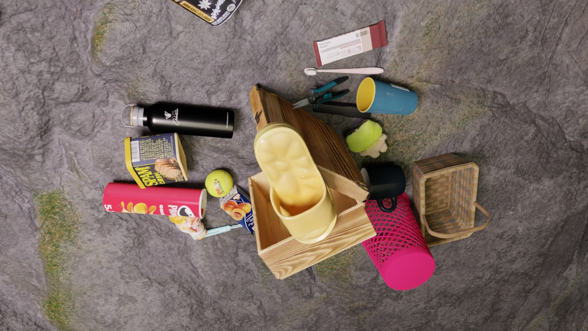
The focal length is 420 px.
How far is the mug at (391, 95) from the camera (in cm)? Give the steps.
Opposite edges: (356, 93), (418, 98)
Physical span parallel to the image plane ≈ 14.0 cm
Apparent span = sqrt((418 - 356)^2 + (98 - 93)^2) = 62 px
Distance = focal length * physical span / apparent span = 420 * 14.0 / 62 = 94.8 cm
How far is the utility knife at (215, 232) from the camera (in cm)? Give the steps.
Opposite edges: (193, 237), (240, 224)
Physical span parallel to the image plane ≈ 12.9 cm
Apparent span = sqrt((240 - 193)^2 + (237 - 224)^2) = 49 px
Distance = focal length * physical span / apparent span = 420 * 12.9 / 49 = 110.6 cm
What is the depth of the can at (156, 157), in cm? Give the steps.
Opposite edges: (125, 160), (186, 160)
Physical span parallel to the image plane ≈ 13.3 cm
Apparent span = 186 - 125 = 61 px
Distance = focal length * physical span / apparent span = 420 * 13.3 / 61 = 91.6 cm
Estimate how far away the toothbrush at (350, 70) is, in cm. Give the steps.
Opposite edges: (304, 71), (383, 71)
Physical span parallel to the image plane ≈ 17.6 cm
Apparent span = 383 - 304 = 79 px
Distance = focal length * physical span / apparent span = 420 * 17.6 / 79 = 93.6 cm
